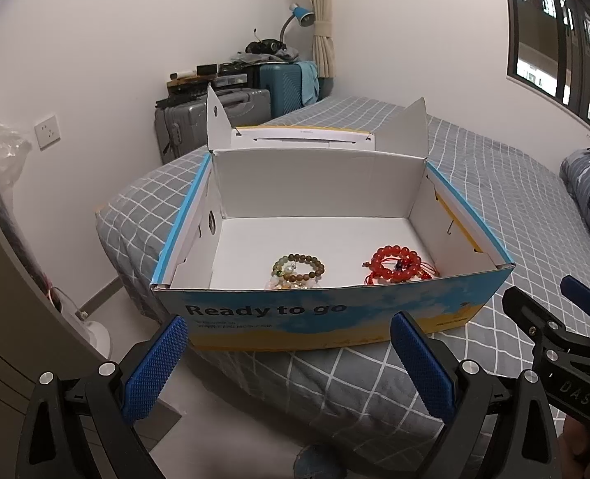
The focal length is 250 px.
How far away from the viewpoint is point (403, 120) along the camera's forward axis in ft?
1.392

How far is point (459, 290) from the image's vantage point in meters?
0.195

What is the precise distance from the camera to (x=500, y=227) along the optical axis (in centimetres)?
45.0

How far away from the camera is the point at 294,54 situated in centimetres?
101.3

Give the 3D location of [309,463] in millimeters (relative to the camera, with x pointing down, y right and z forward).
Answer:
(565, 42, 453)

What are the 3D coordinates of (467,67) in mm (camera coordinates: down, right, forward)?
(-864, 864, 818)

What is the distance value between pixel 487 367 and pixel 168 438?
83.3 cm

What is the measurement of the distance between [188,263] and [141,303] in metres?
0.358

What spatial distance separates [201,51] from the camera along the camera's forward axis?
2.697 feet

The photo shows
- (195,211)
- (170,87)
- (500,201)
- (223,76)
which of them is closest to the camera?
(195,211)

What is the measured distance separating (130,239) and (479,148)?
1316 mm

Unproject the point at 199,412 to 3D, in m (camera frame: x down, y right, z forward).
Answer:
(0.537, -0.295, 0.610)

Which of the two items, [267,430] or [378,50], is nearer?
[267,430]

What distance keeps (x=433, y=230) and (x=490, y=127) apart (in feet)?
3.715

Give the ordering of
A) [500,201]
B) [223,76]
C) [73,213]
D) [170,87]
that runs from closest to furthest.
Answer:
[500,201]
[73,213]
[170,87]
[223,76]

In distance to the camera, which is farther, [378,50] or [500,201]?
[378,50]

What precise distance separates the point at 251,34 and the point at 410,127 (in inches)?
43.88

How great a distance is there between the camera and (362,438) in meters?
0.250

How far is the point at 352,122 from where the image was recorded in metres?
0.979

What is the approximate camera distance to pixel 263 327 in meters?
0.204

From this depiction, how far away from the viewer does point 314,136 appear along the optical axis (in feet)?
1.834

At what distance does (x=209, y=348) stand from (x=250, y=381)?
131 millimetres

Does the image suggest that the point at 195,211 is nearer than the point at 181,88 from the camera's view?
Yes
